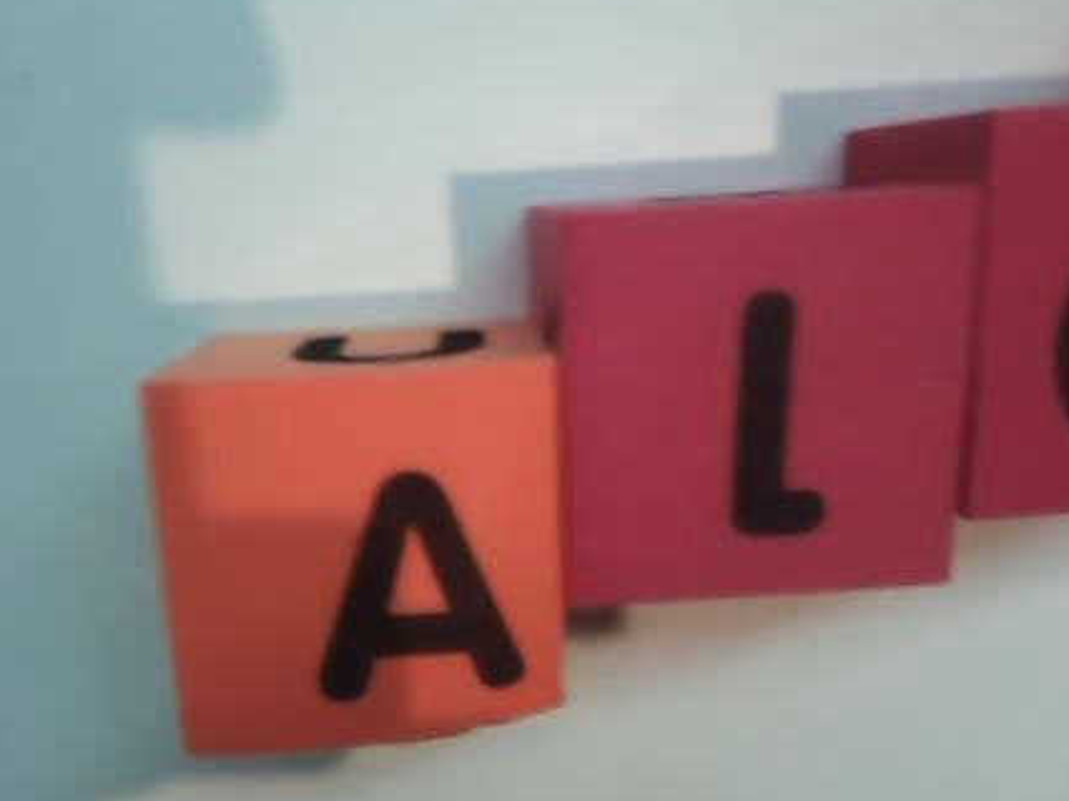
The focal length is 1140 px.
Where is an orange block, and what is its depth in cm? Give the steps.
Pixel: (357, 488)
Edges: (160, 547), (559, 528)
Span in pixels = sqrt((559 - 160)^2 + (547 - 528)^2) = 399 px
True span: about 5.0 cm
Depth = focal length * true span / span in pixels = 1140 * 5.0 / 399 = 14.3 cm
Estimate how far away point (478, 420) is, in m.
0.140
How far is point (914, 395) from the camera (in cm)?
14.3
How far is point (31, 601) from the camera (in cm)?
19.7
